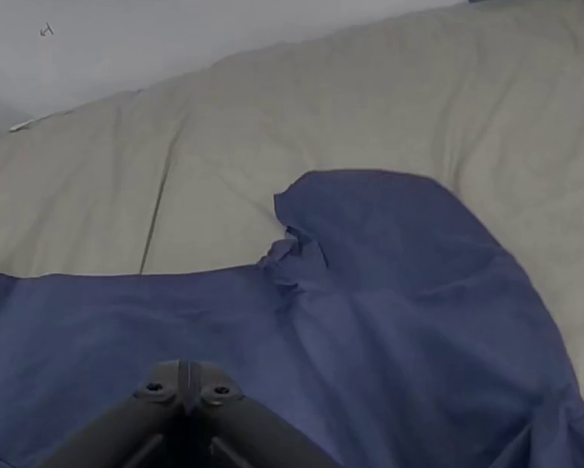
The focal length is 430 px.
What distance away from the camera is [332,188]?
1.490 feet

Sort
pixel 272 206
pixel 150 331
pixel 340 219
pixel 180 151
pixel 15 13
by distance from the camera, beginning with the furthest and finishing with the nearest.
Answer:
pixel 15 13, pixel 180 151, pixel 272 206, pixel 340 219, pixel 150 331

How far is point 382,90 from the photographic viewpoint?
2.172ft

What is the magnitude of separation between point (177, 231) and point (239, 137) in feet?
0.723

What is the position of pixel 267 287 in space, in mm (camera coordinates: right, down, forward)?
(-22, 50, 400)

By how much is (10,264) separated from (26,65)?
93.7 centimetres

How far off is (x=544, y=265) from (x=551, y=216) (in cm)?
6.2

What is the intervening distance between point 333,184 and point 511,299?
0.218 metres

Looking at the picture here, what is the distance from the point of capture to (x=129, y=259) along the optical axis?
1.591 feet

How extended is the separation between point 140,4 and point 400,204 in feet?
3.209

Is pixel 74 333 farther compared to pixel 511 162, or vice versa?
pixel 511 162

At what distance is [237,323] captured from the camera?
14.80 inches

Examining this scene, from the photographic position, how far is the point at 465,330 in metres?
0.315

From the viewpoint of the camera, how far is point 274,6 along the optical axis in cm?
101.5

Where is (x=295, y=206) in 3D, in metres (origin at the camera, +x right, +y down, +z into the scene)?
(0.003, -0.029, 0.452)

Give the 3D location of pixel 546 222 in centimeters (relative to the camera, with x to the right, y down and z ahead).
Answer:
(24.6, -0.3, 37.6)

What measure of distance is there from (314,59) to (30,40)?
35.76 inches

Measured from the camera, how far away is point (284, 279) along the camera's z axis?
0.401 metres

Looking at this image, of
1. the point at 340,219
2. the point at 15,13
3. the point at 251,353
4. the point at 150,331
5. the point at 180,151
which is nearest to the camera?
the point at 251,353

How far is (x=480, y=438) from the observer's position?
0.249 metres

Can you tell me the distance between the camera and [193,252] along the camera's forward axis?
47.2 cm

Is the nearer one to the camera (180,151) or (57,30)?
(180,151)

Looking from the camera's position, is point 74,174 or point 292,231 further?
point 74,174
